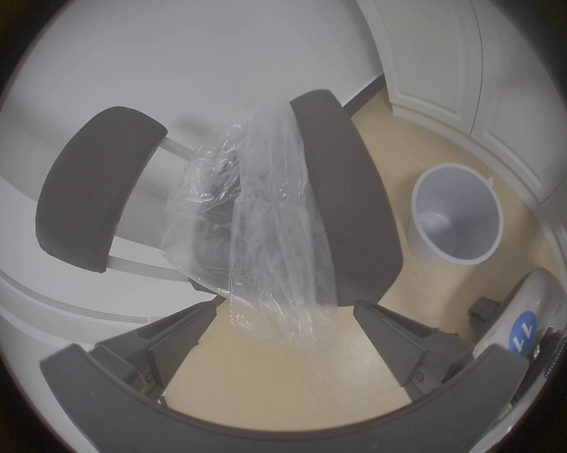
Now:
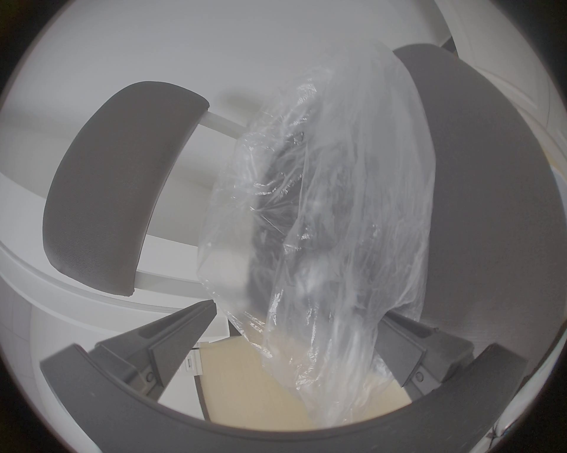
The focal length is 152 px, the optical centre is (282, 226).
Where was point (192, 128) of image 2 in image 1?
[153, 150]
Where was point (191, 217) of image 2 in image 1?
[147, 224]
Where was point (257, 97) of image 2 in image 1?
[207, 123]
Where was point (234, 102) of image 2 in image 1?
[188, 127]
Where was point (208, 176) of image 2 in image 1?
[163, 188]
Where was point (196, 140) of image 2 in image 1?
[155, 157]
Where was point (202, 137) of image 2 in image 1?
[159, 154]
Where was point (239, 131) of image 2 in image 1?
[189, 154]
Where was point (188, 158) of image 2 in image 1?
[146, 172]
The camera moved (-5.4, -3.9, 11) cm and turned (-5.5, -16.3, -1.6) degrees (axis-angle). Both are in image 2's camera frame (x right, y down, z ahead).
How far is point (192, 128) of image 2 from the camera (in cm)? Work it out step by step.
In image 1: (153, 150)
Lens distortion: too large to triangulate
Depth ≈ 23.4 cm
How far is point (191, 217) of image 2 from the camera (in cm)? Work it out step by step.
In image 1: (147, 224)
Lens distortion: too large to triangulate
Depth ≈ 41.9 cm
